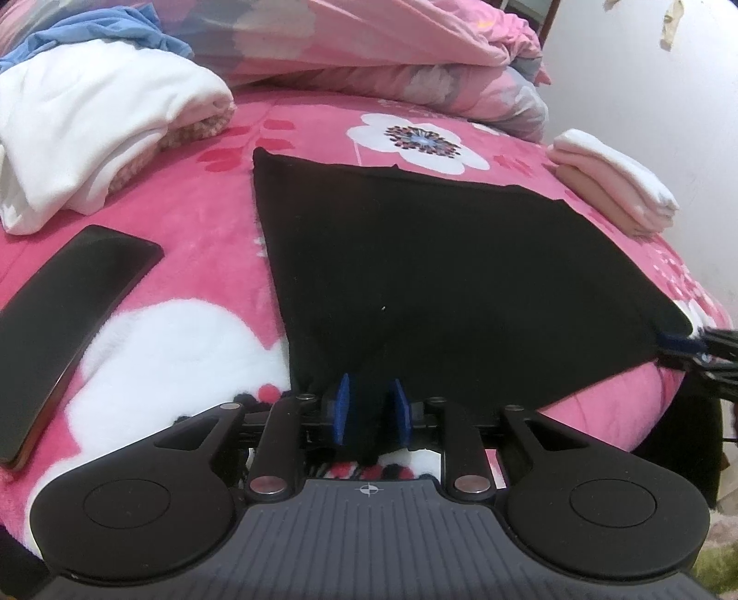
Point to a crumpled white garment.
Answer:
(92, 138)

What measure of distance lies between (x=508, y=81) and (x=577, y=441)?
651 mm

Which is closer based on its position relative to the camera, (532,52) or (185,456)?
(185,456)

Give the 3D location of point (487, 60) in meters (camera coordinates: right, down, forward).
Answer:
(0.194, -0.414, 0.451)

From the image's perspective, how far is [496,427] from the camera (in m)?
0.091

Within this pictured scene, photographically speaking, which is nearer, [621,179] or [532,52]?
[621,179]

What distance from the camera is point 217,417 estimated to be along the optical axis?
0.082 metres

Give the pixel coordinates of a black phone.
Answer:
(69,323)

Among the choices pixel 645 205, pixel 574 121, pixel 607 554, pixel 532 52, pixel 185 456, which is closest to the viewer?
pixel 607 554

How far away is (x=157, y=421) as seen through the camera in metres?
0.108

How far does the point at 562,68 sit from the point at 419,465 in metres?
2.143

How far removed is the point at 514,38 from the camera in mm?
486

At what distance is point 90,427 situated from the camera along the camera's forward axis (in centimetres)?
9.2

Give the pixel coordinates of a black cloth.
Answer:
[438,263]

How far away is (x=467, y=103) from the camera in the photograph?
53.6cm

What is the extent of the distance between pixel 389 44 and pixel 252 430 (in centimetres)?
53.1

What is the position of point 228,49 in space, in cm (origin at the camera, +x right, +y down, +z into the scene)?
(-21.0, -37.4, 36.9)

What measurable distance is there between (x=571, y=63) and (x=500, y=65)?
1504 millimetres

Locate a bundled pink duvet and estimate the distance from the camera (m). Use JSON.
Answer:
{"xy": [392, 46], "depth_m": 0.410}

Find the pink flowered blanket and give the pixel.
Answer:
(184, 333)

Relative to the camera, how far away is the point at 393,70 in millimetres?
477

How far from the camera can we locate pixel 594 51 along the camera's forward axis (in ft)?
3.779
